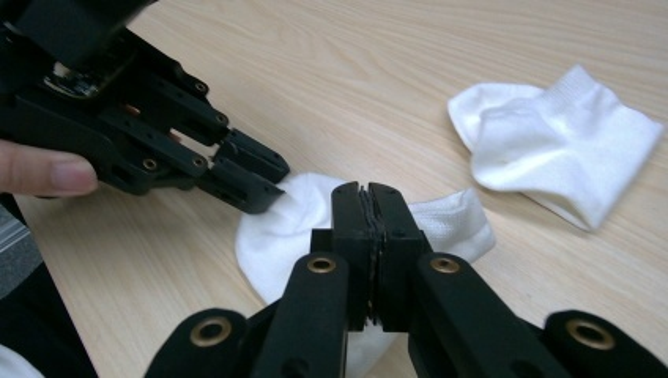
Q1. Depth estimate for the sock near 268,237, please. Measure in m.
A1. About 0.185m.

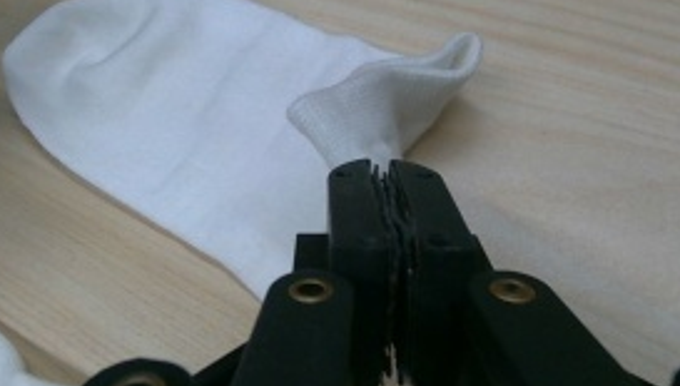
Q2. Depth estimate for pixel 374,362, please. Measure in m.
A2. About 0.079m.

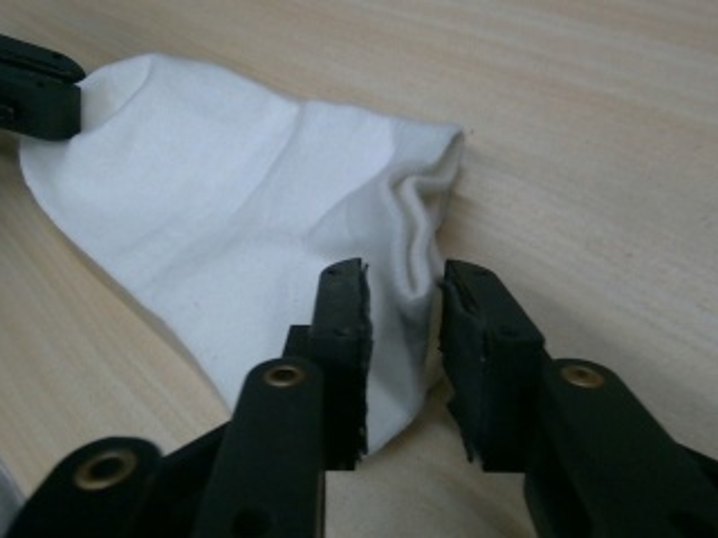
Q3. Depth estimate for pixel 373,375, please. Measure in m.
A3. About 0.097m.

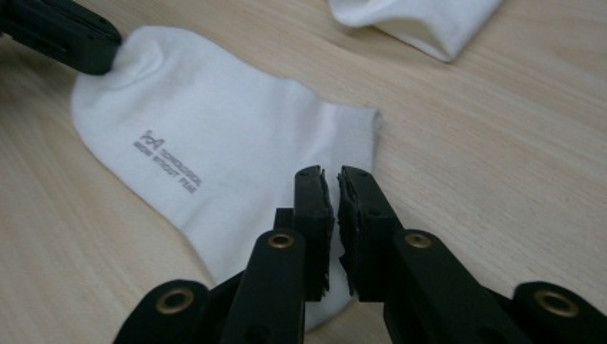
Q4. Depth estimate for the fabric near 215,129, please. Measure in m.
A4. About 0.142m.

